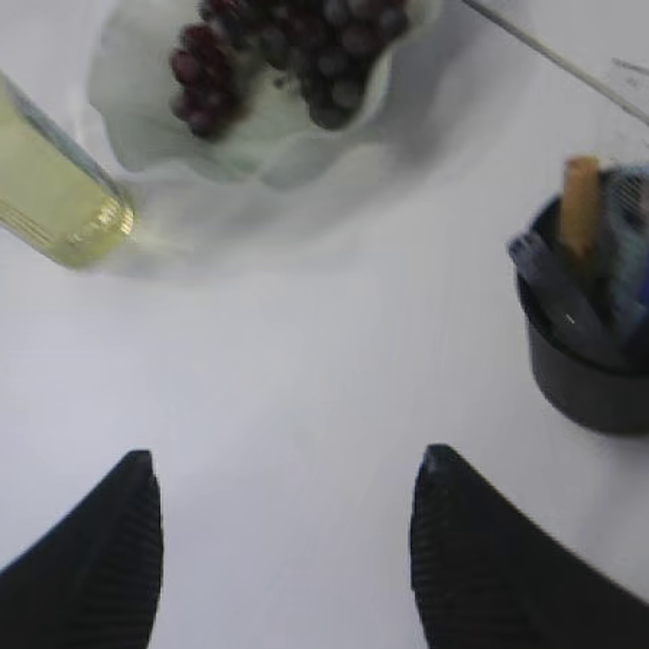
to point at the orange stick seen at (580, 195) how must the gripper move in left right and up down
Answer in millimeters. Adjust 106 mm right and 10 mm up.
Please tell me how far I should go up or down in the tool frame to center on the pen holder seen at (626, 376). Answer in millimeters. You'd move 40 mm down.
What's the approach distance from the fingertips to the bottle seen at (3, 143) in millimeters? Estimated 280 mm.
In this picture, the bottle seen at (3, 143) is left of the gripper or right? Left, no doubt.
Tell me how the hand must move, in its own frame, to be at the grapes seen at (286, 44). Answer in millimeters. It's 10 mm right, 48 mm up and 340 mm forward.
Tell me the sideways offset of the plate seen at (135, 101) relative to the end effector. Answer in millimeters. Close to 88 mm left.
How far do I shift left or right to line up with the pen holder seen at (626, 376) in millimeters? It comes to 115 mm right.
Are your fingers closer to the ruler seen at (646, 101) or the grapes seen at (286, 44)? That's the ruler.
